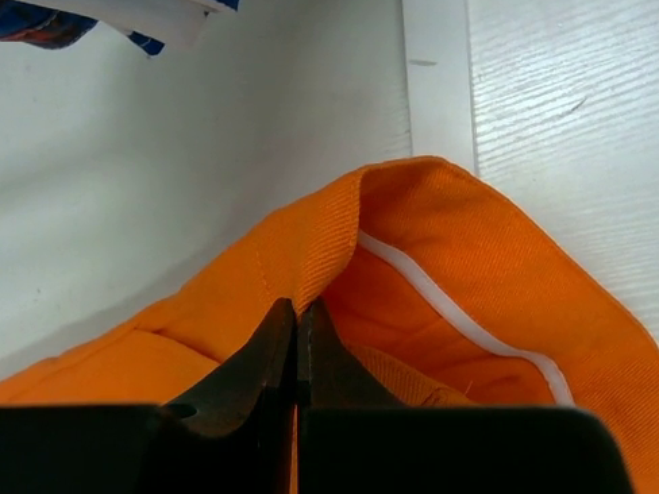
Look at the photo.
Q: What's the depth of the point at (327, 359) in this frame in inches?
A: approximately 3.8 in
Q: The point at (453, 150) vs the point at (2, 33), which is nearer the lens?
A: the point at (2, 33)
Q: Estimate the camera's range to the waistband at (385, 228). (in inches)
A: approximately 8.4 in
